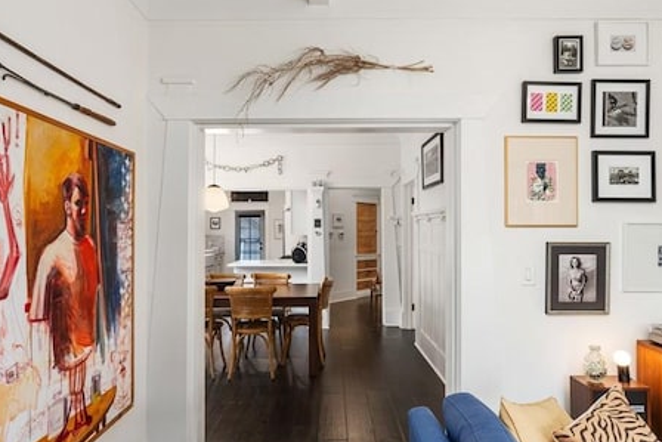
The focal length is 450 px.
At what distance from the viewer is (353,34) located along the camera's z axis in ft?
8.28

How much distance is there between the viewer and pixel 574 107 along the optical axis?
8.05 ft

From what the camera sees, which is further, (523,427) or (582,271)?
(582,271)

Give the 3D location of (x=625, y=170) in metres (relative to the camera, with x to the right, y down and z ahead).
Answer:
(1.64, -0.28, 2.44)

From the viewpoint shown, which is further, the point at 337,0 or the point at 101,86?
the point at 337,0

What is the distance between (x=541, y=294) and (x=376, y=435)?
4.82 feet

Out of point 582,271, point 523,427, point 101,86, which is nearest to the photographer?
point 523,427

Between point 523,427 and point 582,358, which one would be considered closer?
point 523,427

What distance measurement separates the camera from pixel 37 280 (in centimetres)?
153

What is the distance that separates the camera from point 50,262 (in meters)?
1.59

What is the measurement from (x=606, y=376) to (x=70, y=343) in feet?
8.61

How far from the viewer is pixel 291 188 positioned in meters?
6.85

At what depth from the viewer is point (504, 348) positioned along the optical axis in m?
2.47

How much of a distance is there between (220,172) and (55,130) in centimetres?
536

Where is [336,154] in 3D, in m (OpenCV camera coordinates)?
(0.09, -1.00, 6.78)

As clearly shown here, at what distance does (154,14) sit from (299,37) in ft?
2.68

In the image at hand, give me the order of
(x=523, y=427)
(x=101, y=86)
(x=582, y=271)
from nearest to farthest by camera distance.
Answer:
1. (x=523, y=427)
2. (x=101, y=86)
3. (x=582, y=271)

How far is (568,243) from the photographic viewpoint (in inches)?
96.7

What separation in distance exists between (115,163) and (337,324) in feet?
16.4

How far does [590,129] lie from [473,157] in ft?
2.20

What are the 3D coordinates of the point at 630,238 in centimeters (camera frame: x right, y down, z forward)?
(167, 10, 245)

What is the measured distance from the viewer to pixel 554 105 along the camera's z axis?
96.9 inches

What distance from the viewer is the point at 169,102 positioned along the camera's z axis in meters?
2.53
